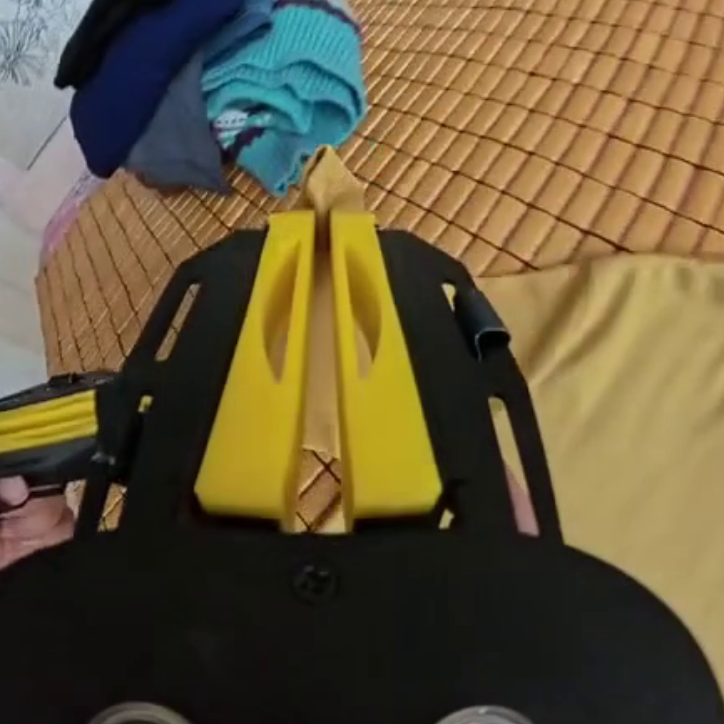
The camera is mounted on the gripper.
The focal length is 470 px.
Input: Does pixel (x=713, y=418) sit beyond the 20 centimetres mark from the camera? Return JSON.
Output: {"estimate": true}
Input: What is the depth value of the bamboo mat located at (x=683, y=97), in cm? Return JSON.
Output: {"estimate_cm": 30.3}
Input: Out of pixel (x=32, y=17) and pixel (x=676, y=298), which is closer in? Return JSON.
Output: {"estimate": "pixel (x=676, y=298)"}
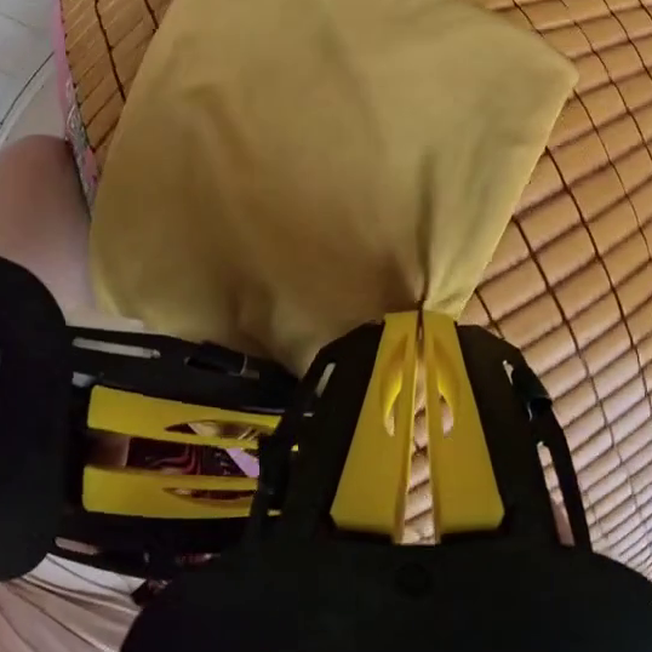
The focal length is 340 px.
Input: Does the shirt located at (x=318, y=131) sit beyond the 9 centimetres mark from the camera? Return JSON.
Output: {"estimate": true}
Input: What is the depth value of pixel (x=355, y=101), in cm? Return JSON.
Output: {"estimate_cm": 10.9}
